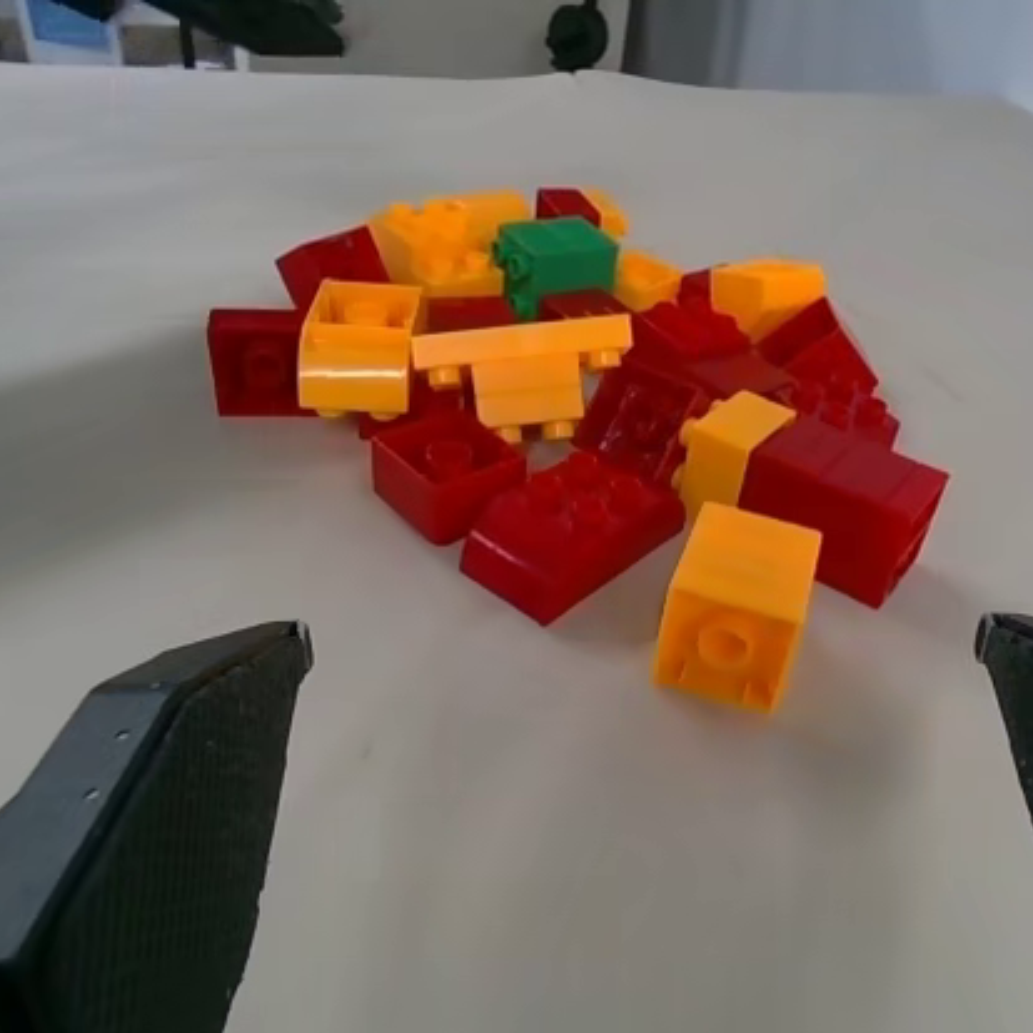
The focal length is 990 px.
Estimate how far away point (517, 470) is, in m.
0.264
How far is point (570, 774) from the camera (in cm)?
20.9
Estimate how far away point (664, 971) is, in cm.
17.4
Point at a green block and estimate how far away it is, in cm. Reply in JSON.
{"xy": [560, 255], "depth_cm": 34.2}
